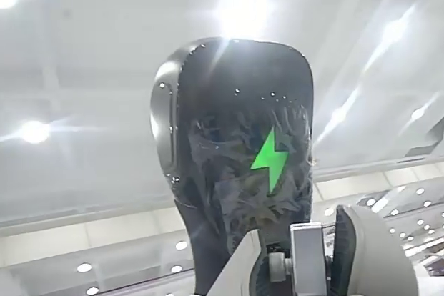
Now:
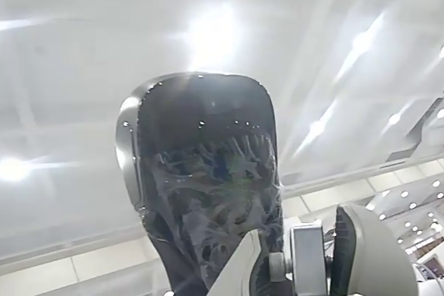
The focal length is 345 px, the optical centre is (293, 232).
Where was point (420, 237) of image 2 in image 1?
[431, 236]
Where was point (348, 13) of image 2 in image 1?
[383, 0]
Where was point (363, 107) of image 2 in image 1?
[388, 99]
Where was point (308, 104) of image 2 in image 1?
[332, 91]
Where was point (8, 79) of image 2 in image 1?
[35, 40]
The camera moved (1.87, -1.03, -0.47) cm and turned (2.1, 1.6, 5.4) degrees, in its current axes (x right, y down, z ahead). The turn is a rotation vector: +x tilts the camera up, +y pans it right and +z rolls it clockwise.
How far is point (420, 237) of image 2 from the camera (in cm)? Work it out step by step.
Same point in image 1: (431, 236)
Lens distortion: small
Without the rotation = (431, 236) rotated by (-2.1, -1.6, -5.4) degrees = (420, 236)
Parallax in y = 236 - 237 = -1 px, too small to triangulate
Depth by eye ≈ 684.6 cm
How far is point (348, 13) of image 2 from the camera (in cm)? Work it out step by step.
Same point in image 1: (383, 0)
Lens distortion: too large to triangulate
Depth by eye ≈ 393.1 cm
